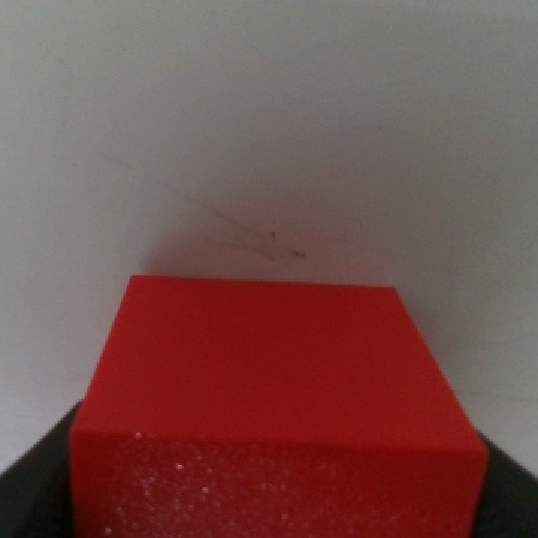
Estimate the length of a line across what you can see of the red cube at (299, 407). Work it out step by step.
Physical span ≈ 4.8 cm
Endpoints: (79, 407), (461, 407)
Span in the image = 461 - 79 = 382 px
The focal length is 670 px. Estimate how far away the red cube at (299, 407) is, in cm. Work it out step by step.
Depth = focal length * physical span / span in the image = 670 * 4.8 / 382 = 8.4 cm
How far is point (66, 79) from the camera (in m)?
0.11
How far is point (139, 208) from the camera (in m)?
0.11
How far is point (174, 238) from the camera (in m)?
0.12
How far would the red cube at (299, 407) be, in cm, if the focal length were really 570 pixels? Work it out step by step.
Depth = focal length * physical span / span in the image = 570 * 4.8 / 382 = 7.2 cm
